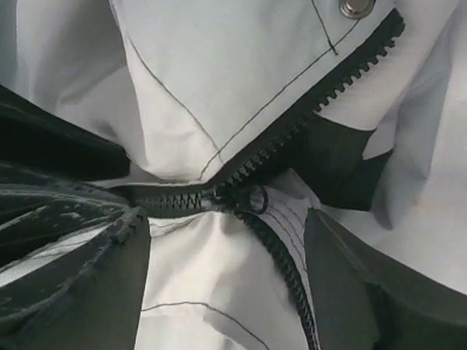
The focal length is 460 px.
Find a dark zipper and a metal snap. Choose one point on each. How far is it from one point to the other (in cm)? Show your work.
Dark zipper: at (228, 195), depth ~ 18.2 cm
Metal snap: at (356, 0), depth ~ 14.5 cm
Offset across the image ~ 7.6 cm
Depth offset = 18.2 - 14.5 = 3.7 cm
Total distance = sqrt(offset across the image**2 + depth offset**2) = sqrt(7.6**2 + 3.7**2) = 8.5 cm
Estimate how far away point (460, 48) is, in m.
0.188
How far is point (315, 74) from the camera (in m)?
0.157
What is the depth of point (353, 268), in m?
0.094
